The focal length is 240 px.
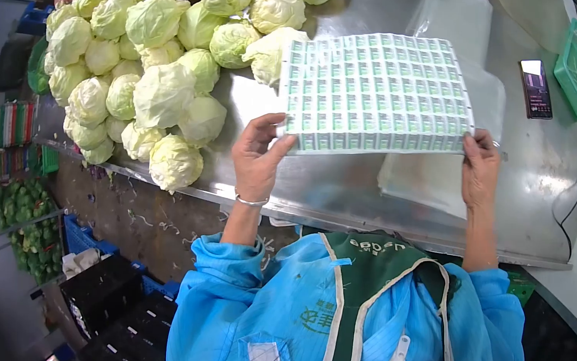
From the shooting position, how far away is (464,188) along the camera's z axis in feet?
0.955

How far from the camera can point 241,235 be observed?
1.098 feet

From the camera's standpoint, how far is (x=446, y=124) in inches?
10.41

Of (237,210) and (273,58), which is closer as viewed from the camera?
(237,210)

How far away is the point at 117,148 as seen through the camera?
67.8cm

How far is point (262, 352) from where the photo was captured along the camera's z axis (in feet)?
0.509

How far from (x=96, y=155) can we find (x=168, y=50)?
0.410m

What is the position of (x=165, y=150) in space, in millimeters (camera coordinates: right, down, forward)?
(-277, -70, 479)

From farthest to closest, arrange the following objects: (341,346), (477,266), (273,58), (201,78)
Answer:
(201,78)
(273,58)
(477,266)
(341,346)

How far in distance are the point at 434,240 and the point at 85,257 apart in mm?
2287

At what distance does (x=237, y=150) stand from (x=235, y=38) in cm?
27.2

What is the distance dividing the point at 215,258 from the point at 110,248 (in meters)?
2.043

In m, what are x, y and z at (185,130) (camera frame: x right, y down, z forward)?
(-0.223, -0.110, 0.473)

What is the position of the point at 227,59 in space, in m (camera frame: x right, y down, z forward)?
(-0.131, -0.252, 0.440)

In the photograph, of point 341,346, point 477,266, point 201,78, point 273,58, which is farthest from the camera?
point 201,78

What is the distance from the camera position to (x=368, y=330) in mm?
184

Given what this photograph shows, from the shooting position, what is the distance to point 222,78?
532 millimetres

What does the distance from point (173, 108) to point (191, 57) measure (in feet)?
0.481

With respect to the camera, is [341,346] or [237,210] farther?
[237,210]

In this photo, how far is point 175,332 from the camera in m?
0.186

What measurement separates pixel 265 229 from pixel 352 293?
1.239m

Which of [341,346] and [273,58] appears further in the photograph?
[273,58]

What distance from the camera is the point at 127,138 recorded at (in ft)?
1.608
